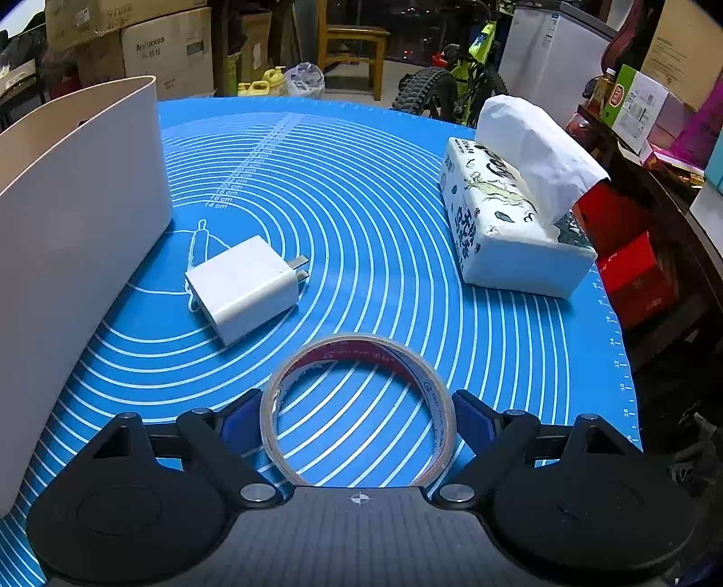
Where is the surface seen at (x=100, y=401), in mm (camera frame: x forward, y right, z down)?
(142, -145, 47)

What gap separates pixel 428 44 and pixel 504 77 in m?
1.528

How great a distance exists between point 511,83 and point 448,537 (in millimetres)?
1669

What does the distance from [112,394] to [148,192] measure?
12.6cm

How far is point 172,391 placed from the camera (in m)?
0.154

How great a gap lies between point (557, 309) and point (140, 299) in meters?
0.286

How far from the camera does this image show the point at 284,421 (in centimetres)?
15.3

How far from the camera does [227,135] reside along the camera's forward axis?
324 millimetres

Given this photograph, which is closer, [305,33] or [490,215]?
[490,215]

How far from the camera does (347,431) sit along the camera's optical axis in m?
0.153

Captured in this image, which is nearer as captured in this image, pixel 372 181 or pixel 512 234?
pixel 512 234

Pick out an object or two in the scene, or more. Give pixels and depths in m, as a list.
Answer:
- tape roll (357, 407): 0.161 m

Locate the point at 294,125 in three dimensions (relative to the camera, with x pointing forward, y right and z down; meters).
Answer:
(0.344, -0.076, -0.224)

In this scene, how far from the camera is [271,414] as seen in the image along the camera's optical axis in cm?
12.2

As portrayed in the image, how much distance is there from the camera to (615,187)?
780mm

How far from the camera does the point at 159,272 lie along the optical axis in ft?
0.653

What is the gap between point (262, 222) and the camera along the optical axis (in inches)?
9.27

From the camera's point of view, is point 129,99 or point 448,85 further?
point 448,85
